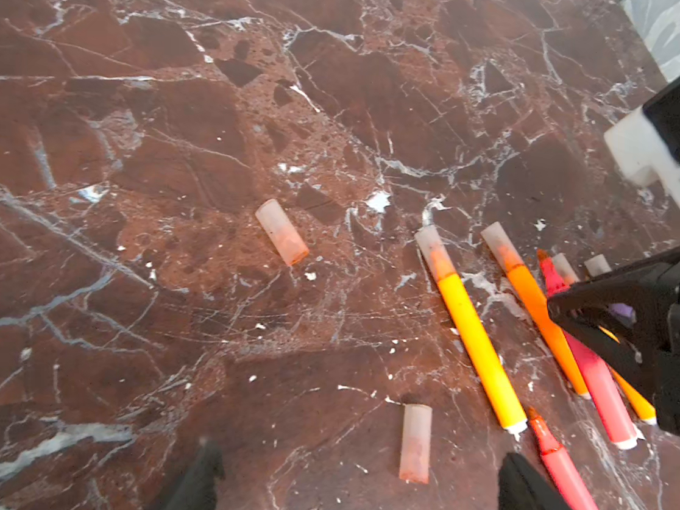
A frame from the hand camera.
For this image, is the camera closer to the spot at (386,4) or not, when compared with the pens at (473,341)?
no
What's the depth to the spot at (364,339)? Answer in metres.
0.248 metres
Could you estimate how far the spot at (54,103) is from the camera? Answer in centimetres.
23.4 centimetres
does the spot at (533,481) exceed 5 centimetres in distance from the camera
yes
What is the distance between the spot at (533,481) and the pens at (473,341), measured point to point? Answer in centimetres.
19.1 centimetres
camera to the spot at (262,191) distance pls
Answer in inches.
10.3 inches
